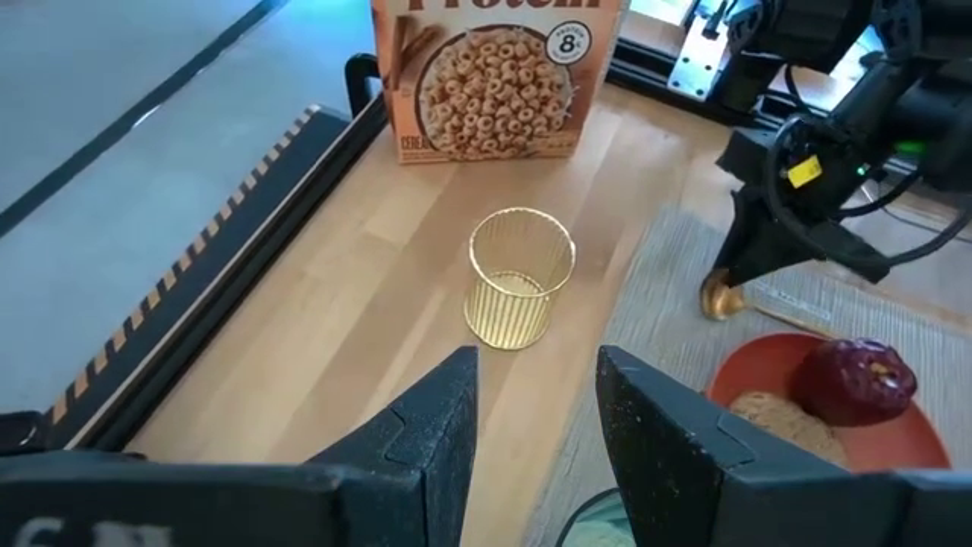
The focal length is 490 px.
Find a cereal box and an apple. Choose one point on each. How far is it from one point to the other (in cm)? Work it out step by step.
Cereal box: at (491, 63), depth ≈ 46.0 cm
Apple: at (852, 382), depth ≈ 36.7 cm
Gap in the image plane ≈ 39.1 cm
Depth gap = 46.0 - 36.7 = 9.3 cm
Straight-line distance = sqrt(gap in the image plane^2 + depth gap^2) = sqrt(39.1^2 + 9.3^2) = 40.2 cm
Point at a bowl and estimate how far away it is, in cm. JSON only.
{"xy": [899, 442], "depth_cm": 40.4}
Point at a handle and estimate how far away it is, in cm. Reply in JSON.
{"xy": [781, 318], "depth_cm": 48.0}
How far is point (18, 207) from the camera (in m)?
1.485
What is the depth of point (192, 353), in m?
0.411
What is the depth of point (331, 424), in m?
0.397
